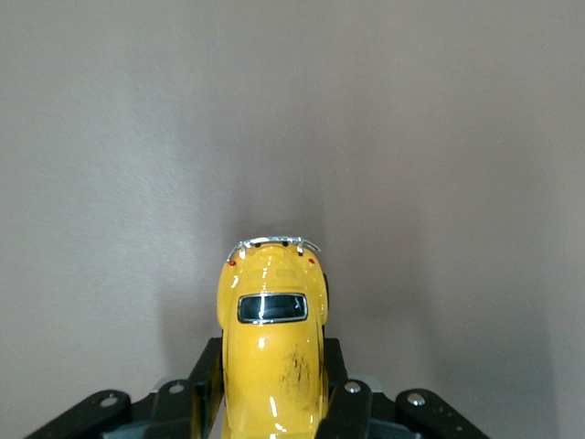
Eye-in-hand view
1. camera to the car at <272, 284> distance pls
I'd estimate 5.2 in.
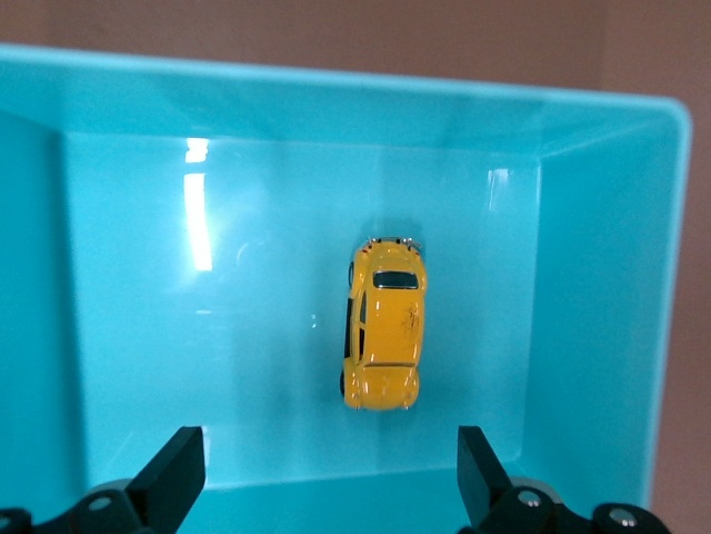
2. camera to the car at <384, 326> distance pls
I'd estimate 9.4 in.
